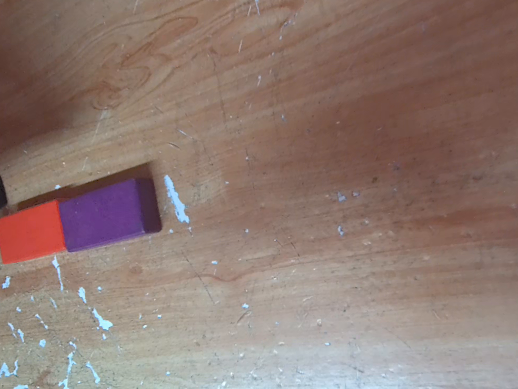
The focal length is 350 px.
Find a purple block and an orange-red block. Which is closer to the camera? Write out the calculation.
Purple block: pixel (113, 214), depth ≈ 19.6 cm
Orange-red block: pixel (29, 232), depth ≈ 22.2 cm
Depths: 19.6 < 22.2
Closer to the camera: purple block
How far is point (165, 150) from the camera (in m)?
0.20
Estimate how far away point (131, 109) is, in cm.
20.6
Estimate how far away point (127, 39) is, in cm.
20.5
